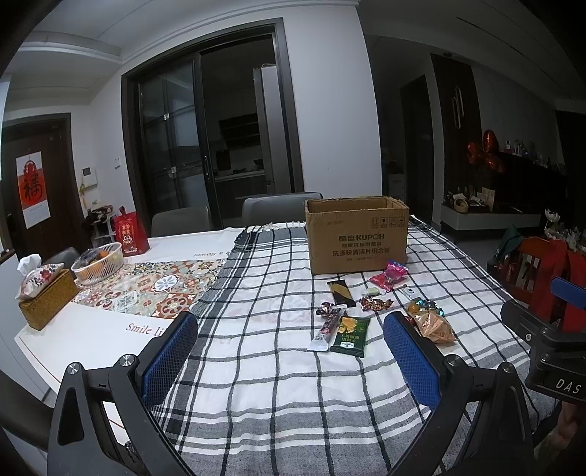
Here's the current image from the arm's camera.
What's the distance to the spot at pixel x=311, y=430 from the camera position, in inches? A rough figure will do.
8 inches
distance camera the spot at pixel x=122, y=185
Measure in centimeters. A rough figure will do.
166 centimeters
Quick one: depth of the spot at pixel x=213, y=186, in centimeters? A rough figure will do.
175 centimeters
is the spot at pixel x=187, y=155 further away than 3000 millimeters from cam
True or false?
false
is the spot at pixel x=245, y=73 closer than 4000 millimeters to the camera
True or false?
true
